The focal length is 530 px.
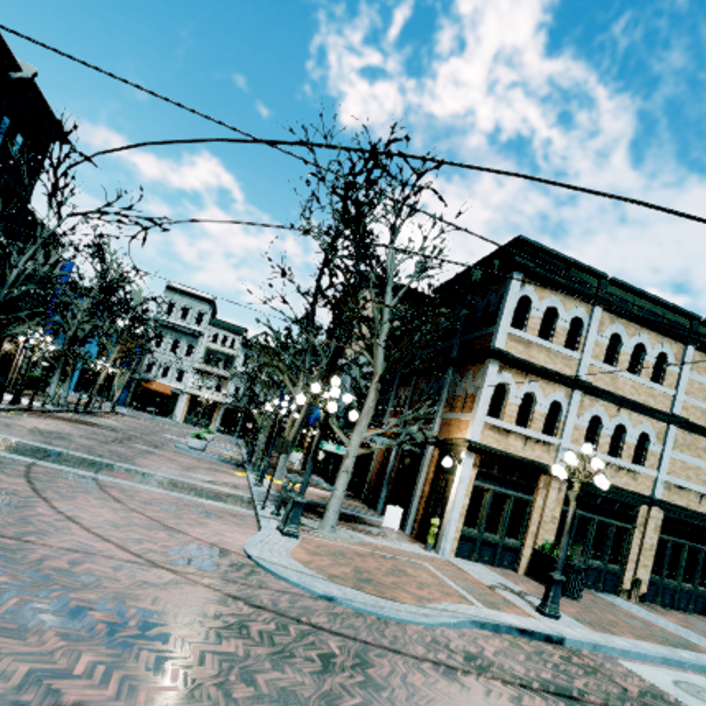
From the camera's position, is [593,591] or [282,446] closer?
[282,446]

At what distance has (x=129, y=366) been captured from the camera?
59.1 meters

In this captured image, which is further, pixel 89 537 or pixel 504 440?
pixel 504 440

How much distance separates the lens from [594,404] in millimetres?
16110

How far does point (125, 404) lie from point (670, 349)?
54.5 m

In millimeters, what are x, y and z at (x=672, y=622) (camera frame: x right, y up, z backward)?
(8892, -7536, -13223)

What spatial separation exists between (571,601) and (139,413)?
162 feet

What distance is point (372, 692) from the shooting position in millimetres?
5151

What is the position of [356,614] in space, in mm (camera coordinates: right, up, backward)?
(58, -3976, -7617)

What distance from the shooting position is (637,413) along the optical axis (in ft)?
53.9

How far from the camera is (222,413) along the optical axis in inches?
2382

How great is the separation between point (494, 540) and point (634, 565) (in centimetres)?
514

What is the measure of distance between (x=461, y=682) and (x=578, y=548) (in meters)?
11.7

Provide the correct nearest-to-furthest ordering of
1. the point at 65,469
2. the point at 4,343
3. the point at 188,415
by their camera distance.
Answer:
the point at 65,469 → the point at 4,343 → the point at 188,415

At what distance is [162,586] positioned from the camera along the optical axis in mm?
6812

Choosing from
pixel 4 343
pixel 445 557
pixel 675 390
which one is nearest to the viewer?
pixel 445 557

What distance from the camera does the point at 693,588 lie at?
16344mm

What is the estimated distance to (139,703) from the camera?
406cm

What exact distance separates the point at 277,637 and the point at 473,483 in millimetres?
9957

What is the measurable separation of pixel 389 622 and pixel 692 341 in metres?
15.1

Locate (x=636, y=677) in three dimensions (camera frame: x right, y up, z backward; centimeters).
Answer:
(470, -540, -785)

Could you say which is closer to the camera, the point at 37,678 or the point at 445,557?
the point at 37,678

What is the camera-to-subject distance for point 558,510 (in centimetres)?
1541
